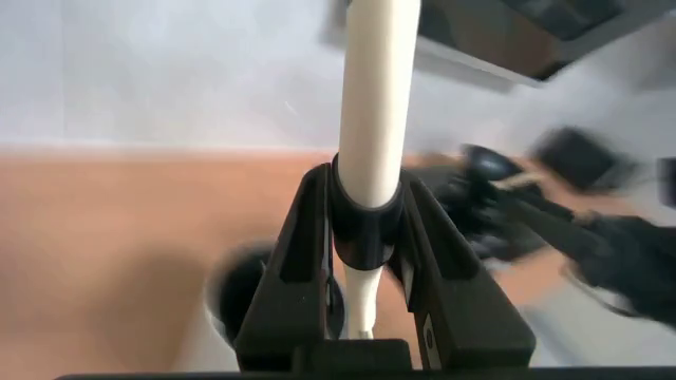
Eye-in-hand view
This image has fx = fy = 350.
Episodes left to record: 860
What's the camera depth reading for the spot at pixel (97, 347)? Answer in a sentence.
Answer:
The spot at pixel (97, 347) appears at a camera distance of 39.9 centimetres.
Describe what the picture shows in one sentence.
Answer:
A black gripper holds a pale, rod-shaped object with a black band over an orange-brown surface, with blurry dark items and a light wall in the background.
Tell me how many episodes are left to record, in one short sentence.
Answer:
There are 860 episodes left to record.
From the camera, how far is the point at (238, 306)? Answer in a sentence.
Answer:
The z-distance from the camera to the point at (238, 306) is 30.9 centimetres.
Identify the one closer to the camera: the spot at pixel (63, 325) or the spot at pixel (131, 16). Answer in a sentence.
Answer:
Comparing the spot at pixel (63, 325) and the spot at pixel (131, 16), the smaller distance from the camera belongs to the spot at pixel (63, 325).
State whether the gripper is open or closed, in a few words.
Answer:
Closed around a pale object.
